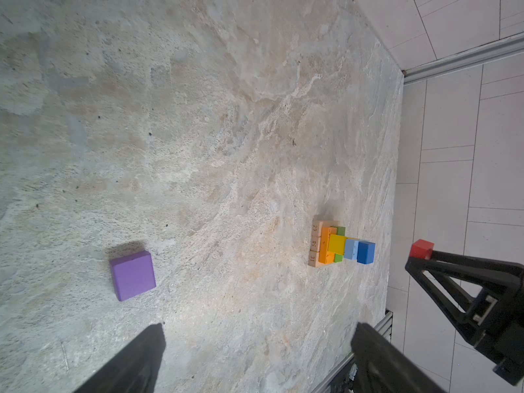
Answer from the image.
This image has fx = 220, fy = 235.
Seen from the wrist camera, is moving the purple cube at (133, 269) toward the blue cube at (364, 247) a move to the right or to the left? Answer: right
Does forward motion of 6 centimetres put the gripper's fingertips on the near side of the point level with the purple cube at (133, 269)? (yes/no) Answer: yes
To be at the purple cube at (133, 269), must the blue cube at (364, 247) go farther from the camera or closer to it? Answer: closer
